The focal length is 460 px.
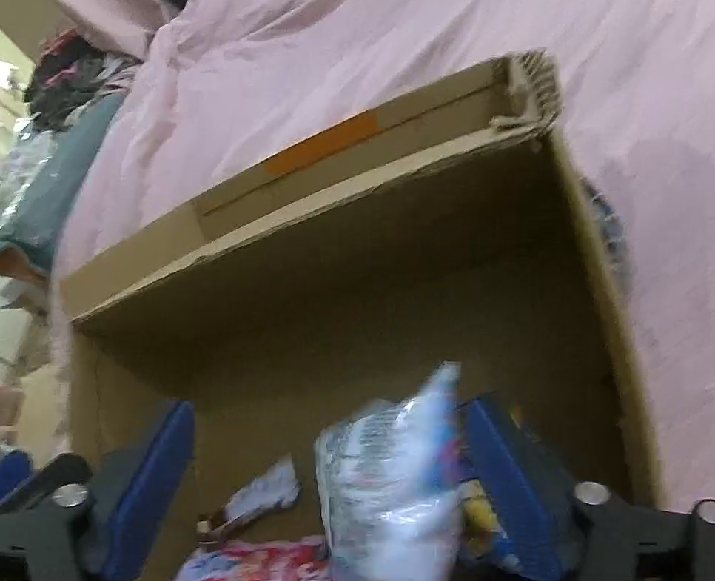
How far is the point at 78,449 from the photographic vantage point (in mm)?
216

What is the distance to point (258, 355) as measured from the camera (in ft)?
0.958

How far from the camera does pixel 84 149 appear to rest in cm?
58.9

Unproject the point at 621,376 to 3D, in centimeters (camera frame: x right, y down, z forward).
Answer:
(8.3, 2.7, 12.4)

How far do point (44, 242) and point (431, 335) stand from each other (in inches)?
19.44

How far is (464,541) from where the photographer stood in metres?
0.163

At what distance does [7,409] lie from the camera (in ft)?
5.604

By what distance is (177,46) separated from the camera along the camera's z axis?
70.9 cm

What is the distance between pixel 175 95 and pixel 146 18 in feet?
1.310

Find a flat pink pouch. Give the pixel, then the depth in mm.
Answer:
(252, 580), 216 mm

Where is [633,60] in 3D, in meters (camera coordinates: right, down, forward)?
(0.244, -0.197, 0.307)

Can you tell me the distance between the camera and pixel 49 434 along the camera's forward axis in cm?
146.9

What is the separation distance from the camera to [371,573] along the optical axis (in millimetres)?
134

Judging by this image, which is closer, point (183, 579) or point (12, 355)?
point (183, 579)

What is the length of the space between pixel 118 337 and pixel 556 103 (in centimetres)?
27.0

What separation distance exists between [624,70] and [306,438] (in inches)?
14.97

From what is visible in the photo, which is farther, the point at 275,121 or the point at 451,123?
the point at 275,121

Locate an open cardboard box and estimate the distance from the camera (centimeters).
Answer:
[607, 266], 12.1 centimeters

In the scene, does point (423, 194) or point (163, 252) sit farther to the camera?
point (163, 252)
